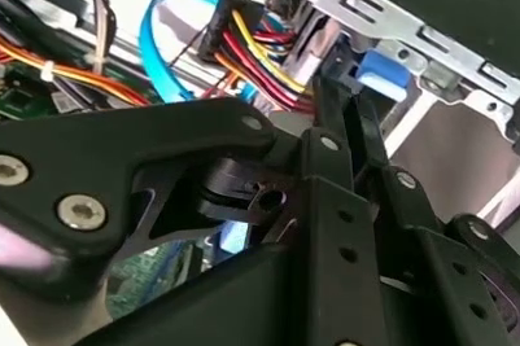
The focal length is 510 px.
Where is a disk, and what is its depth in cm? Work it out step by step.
Pixel: (384, 70)
Edge pixels: (358, 62), (407, 86)
Span in the image = sqrt((407 - 358)^2 + (86 - 62)^2) = 55 px
Real span ≈ 1.7 cm
Depth = focal length * real span / span in the image = 510 * 1.7 / 55 = 15.8 cm
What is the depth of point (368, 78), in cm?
15.9
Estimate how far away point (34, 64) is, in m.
0.225
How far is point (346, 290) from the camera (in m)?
0.076
